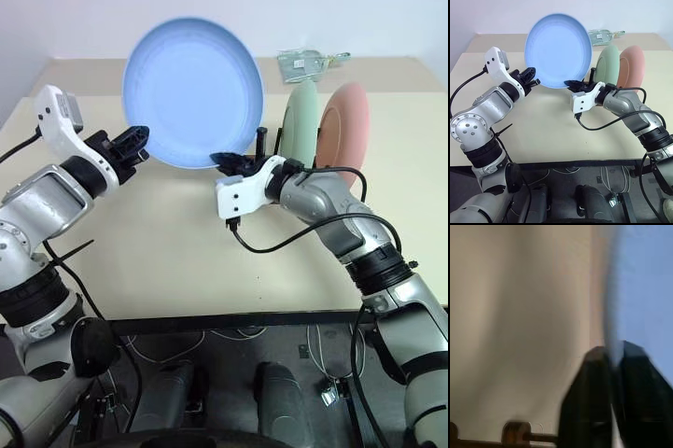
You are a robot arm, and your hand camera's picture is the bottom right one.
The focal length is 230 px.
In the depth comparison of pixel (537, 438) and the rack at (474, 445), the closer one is the rack at (474, 445).
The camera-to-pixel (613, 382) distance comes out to 7.4 centimetres.
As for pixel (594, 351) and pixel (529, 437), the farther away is pixel (529, 437).
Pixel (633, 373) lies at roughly 6.8 centimetres from the camera.
